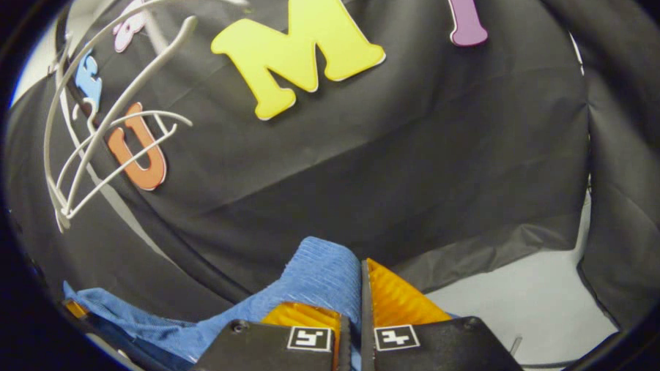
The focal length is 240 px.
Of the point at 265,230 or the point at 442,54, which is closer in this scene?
the point at 442,54

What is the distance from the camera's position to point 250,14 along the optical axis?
0.399 m

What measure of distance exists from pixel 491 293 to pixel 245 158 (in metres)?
1.275

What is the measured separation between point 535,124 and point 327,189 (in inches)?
28.48

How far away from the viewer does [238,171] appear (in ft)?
2.107

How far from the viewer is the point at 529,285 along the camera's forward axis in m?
0.724

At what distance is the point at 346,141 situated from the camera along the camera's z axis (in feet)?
1.945

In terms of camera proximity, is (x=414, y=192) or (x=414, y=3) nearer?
(x=414, y=3)

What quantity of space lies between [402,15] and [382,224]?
2.412 ft

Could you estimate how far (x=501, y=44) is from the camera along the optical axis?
1.296 feet

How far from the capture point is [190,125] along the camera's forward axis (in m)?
0.563

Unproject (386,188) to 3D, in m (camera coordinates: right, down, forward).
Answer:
(0.172, 0.011, 0.698)

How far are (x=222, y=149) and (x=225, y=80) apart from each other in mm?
217

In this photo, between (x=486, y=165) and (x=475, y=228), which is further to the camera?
(x=475, y=228)

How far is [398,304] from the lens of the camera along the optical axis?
3.50 inches

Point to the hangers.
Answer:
(107, 124)

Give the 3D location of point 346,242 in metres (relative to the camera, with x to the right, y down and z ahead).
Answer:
(0.055, 0.236, 0.823)

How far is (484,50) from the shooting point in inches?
16.57

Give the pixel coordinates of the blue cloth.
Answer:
(318, 279)
